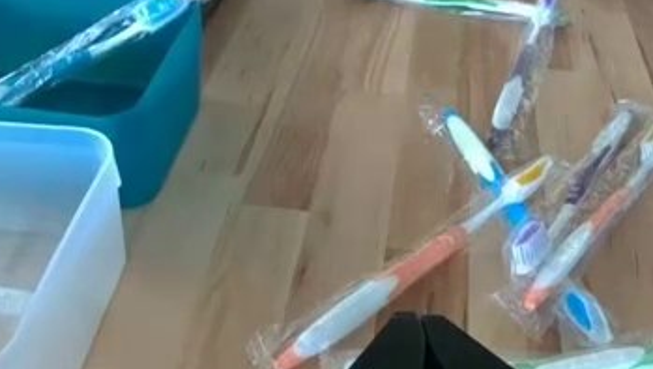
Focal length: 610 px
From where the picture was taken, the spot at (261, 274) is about 30.7 cm away.
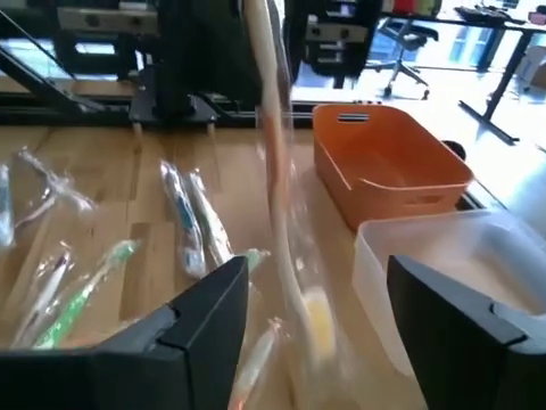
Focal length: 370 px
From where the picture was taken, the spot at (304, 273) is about 36.2 cm away.
